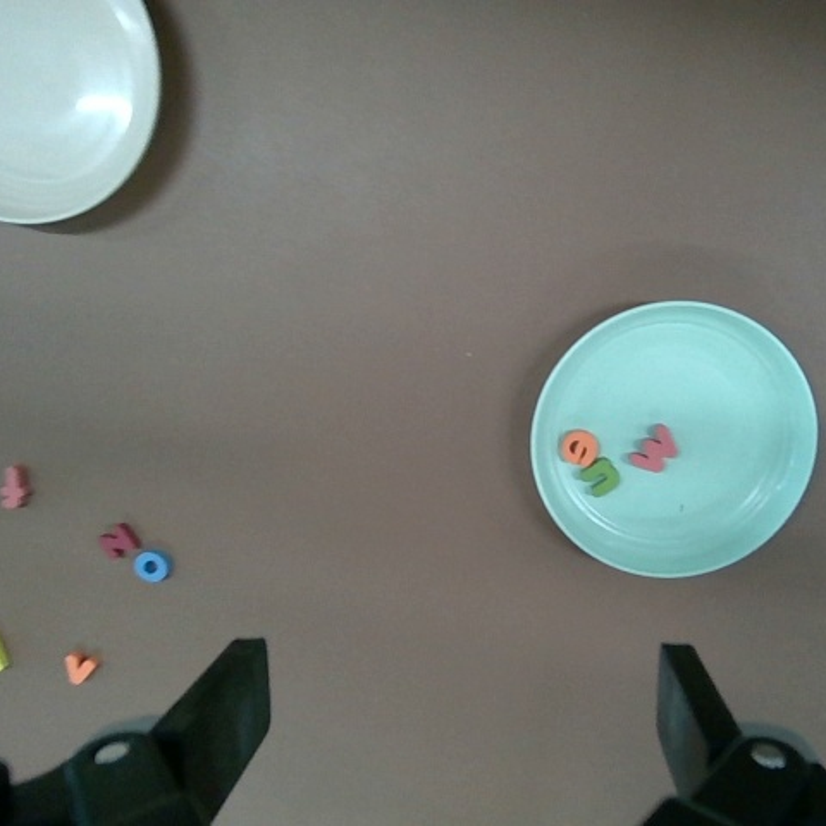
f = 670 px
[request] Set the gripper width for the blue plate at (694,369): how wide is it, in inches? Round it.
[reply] 8 in
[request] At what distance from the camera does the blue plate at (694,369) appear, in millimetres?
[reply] 473 mm
